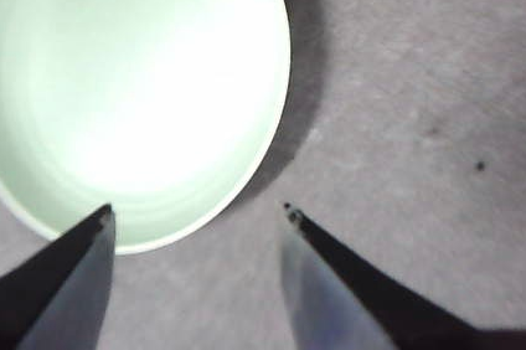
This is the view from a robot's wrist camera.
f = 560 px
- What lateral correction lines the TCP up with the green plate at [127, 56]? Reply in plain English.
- Roughly 44 millimetres to the left.
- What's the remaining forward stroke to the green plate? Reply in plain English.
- Roughly 197 millimetres ahead of the tips.
